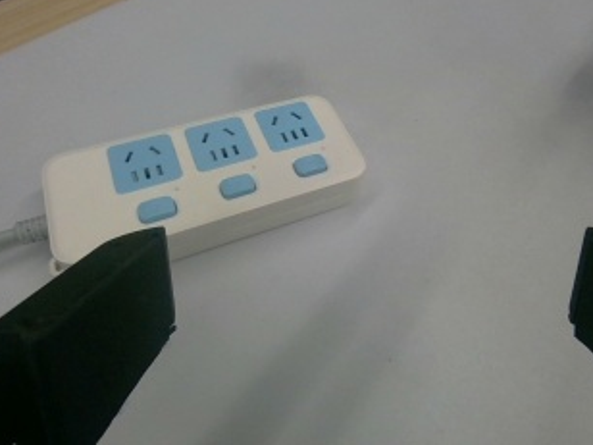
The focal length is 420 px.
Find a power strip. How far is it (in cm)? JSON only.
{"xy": [226, 176], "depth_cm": 22.5}
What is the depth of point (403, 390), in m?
0.204
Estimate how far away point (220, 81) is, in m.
0.307
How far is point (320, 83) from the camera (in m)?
0.316
